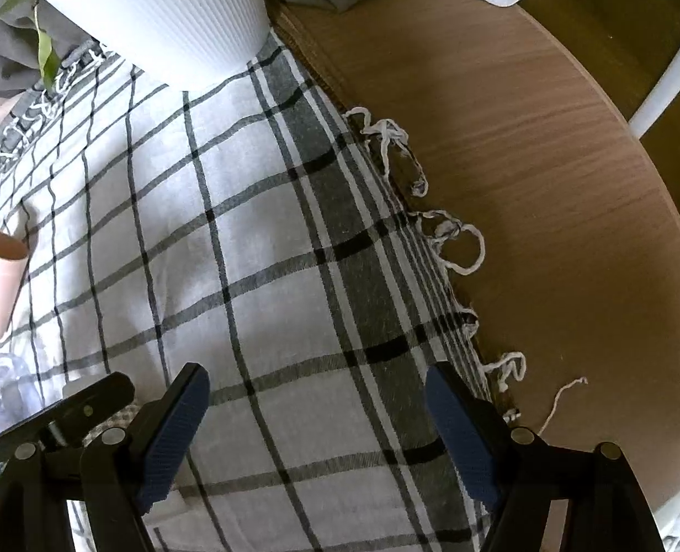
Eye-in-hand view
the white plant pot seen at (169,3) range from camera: 14.0 centimeters.
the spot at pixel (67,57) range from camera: 25.4 centimeters.
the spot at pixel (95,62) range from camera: 27.3 centimeters.
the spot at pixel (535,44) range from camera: 18.8 centimeters.
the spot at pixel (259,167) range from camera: 20.0 centimeters.
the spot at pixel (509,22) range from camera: 19.6 centimeters.
